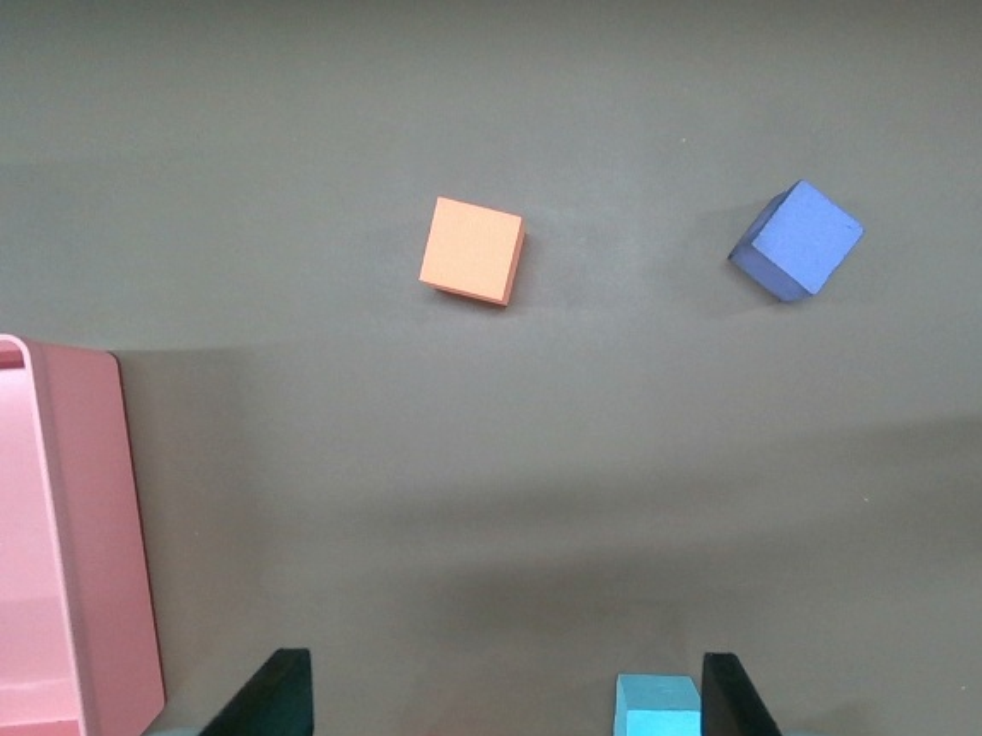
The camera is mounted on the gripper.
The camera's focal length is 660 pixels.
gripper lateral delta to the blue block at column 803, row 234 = Right: 0.183 m.
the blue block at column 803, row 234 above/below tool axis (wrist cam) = Up: 0.162 m.
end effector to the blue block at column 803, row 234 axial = 0.306 m.
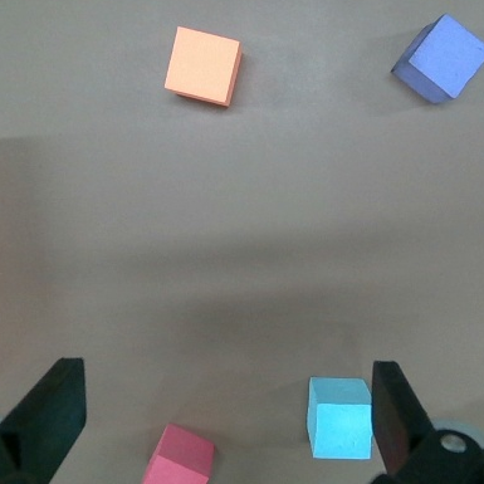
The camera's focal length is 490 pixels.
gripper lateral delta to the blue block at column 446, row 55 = Right: 0.184 m.
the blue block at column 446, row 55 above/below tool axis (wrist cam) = Up: 0.160 m.
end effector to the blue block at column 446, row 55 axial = 0.307 m.
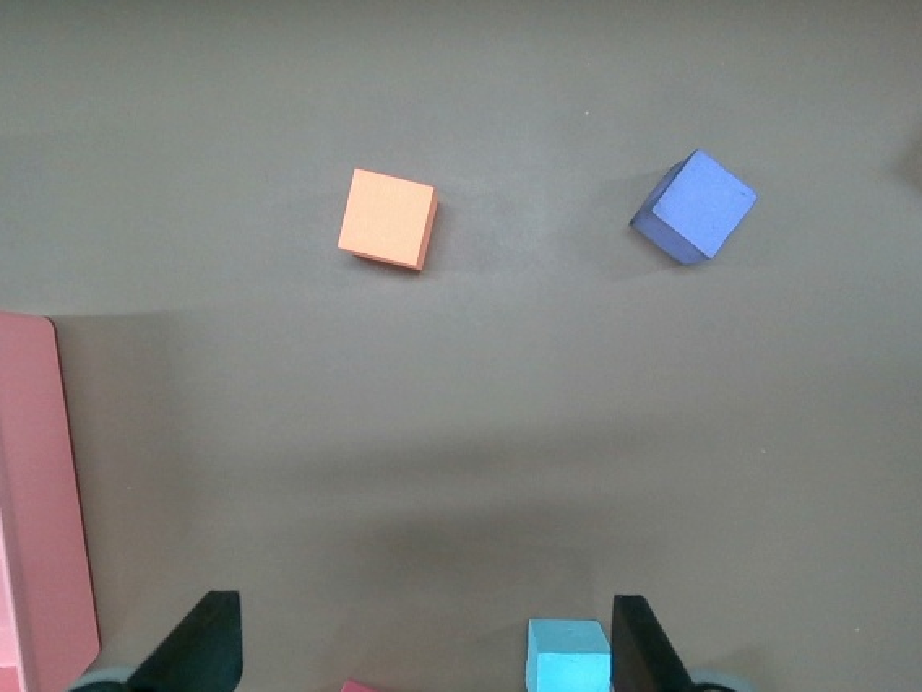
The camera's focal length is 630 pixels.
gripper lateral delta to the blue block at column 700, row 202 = Right: 0.179 m.
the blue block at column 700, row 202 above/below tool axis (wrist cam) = Up: 0.159 m.
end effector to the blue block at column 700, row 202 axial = 0.309 m.
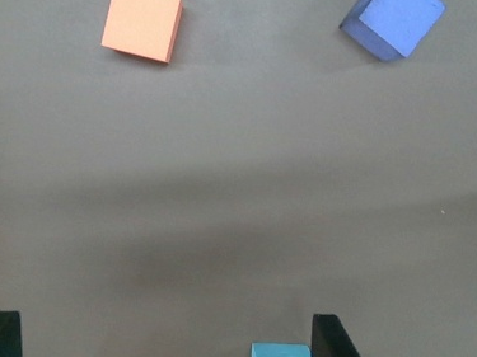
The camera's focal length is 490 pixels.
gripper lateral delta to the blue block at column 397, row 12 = Right: 0.186 m.
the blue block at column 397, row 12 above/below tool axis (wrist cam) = Up: 0.151 m.
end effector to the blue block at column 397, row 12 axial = 0.288 m.
